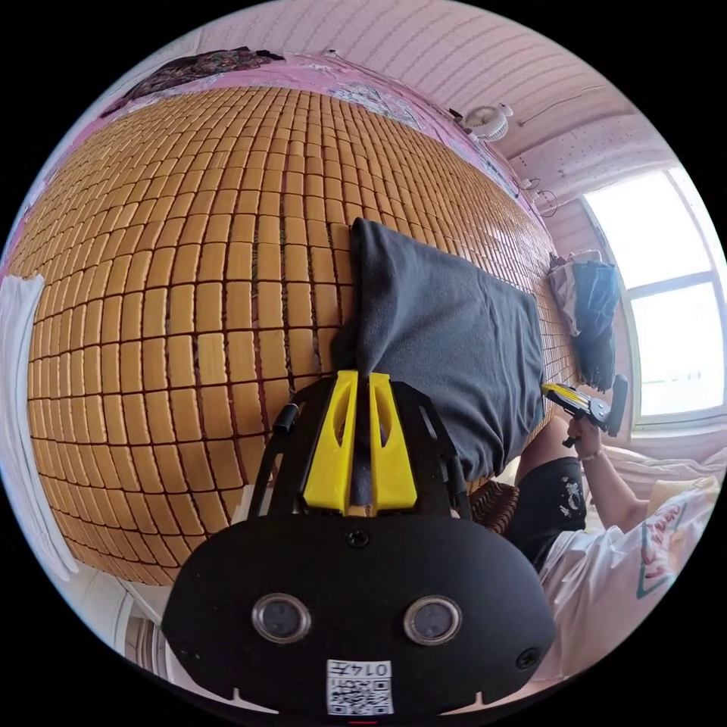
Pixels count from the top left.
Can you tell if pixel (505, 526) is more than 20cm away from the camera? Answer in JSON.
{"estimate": true}
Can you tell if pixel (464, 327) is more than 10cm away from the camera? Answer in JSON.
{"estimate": true}
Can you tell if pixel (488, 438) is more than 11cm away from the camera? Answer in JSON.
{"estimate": true}
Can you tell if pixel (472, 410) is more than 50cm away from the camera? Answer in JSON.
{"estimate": false}
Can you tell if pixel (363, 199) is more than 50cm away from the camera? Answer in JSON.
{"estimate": false}
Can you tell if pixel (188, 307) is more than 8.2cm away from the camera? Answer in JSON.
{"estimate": true}
